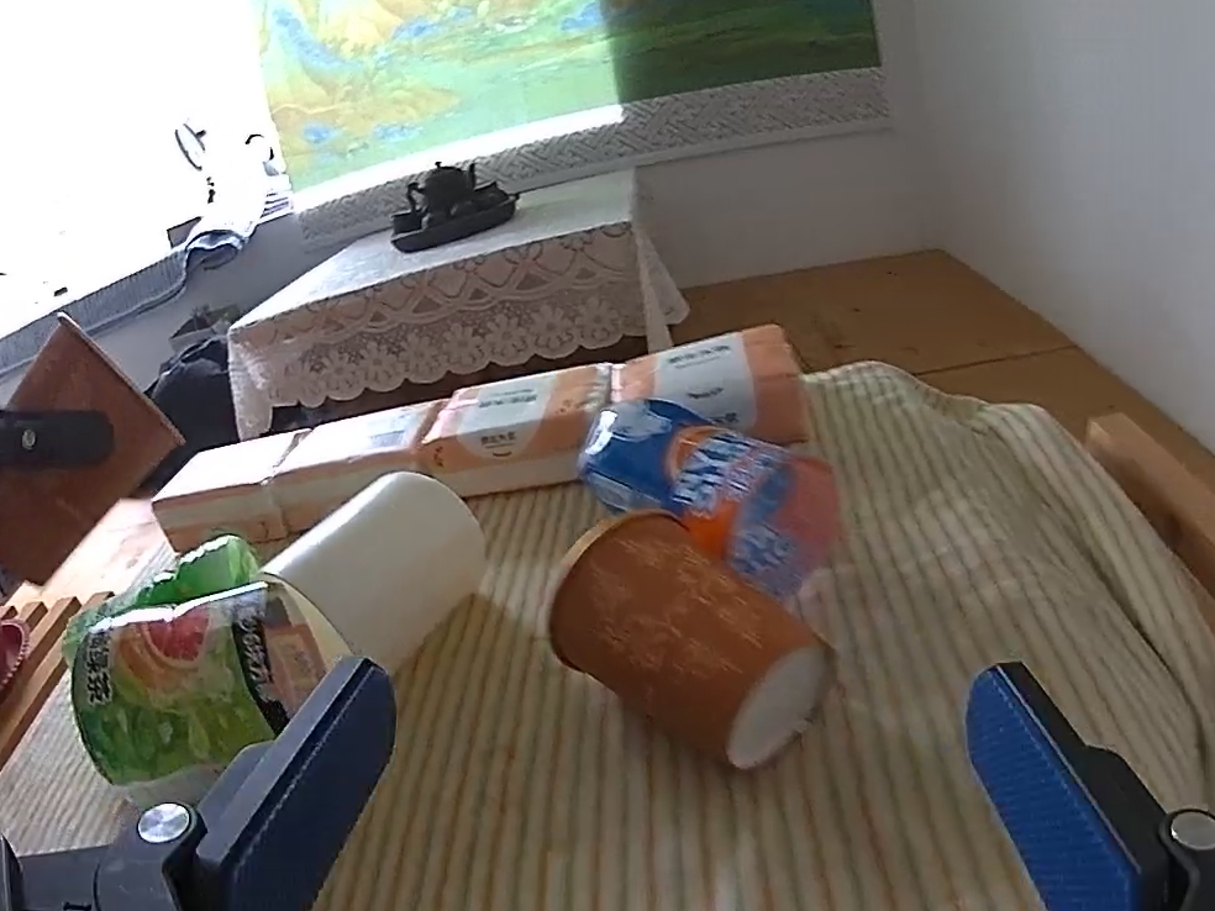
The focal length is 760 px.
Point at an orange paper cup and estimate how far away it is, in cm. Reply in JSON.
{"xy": [688, 649], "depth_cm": 23.8}
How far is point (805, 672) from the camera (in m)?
0.242
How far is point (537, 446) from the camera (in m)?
0.437
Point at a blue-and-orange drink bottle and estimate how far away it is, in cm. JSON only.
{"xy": [713, 489], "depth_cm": 31.3}
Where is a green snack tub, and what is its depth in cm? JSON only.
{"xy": [169, 686], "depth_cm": 22.9}
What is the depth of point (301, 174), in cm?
162.7
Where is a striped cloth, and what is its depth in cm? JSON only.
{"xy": [614, 859], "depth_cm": 22.5}
